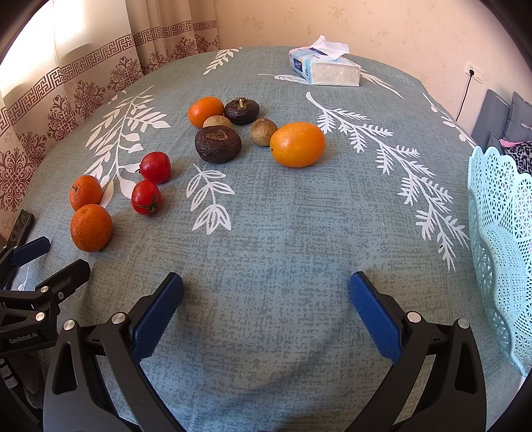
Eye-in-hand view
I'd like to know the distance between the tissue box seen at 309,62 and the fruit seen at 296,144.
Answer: Somewhere around 21.3 cm.
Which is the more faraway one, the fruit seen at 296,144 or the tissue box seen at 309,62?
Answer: The tissue box lies farther out.
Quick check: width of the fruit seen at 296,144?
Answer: roughly 4.3 cm
